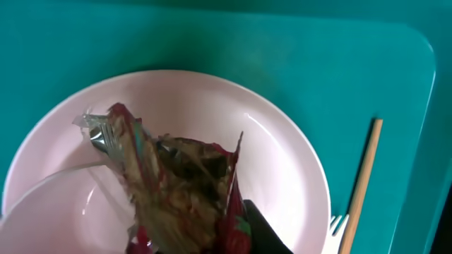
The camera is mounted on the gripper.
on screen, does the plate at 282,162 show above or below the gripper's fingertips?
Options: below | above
above

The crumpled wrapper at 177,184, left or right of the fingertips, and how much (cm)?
left 1.5 cm

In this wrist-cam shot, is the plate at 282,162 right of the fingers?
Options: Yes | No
Yes

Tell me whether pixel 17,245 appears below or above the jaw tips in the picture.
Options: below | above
below

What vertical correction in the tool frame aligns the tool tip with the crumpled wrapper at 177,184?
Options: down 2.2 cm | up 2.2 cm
up 2.2 cm

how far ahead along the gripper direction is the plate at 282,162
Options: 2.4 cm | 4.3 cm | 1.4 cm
4.3 cm

